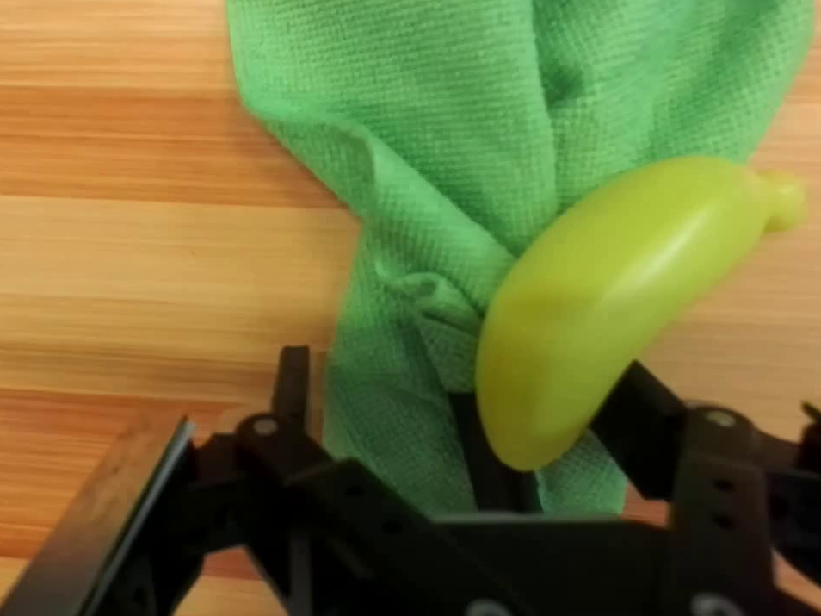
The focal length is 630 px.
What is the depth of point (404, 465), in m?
0.175
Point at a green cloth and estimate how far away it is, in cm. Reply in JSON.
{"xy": [463, 106], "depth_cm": 15.0}
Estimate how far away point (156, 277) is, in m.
0.187
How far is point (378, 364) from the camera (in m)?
0.172
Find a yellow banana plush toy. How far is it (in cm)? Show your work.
Location: (651, 239)
Edges: (480, 414), (736, 164)
Size in pixels = √((736 − 480)² + (414 − 164)²) = 358 px
Real size ≈ 7.9 cm
Depth = focal length × real size ÷ size in pixels = 630 × 7.9 ÷ 358 = 13.9 cm
